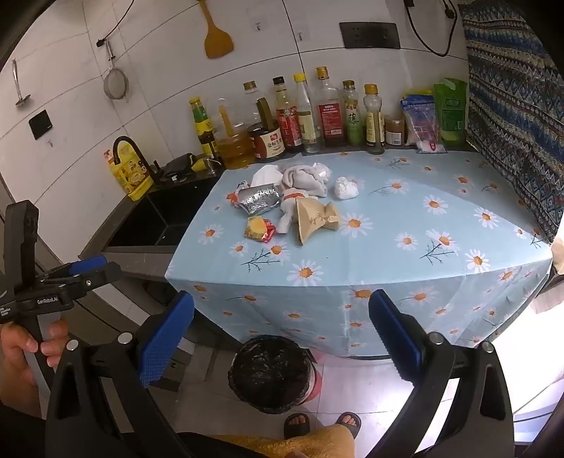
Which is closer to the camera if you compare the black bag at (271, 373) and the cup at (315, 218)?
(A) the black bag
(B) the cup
(B)
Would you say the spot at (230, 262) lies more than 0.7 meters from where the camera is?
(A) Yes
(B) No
(B)
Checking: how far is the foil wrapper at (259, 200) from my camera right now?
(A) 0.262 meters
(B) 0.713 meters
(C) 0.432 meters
(C)
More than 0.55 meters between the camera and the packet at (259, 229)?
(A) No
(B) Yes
(A)
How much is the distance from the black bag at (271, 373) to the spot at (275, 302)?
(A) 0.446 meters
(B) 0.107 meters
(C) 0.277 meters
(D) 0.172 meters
(A)
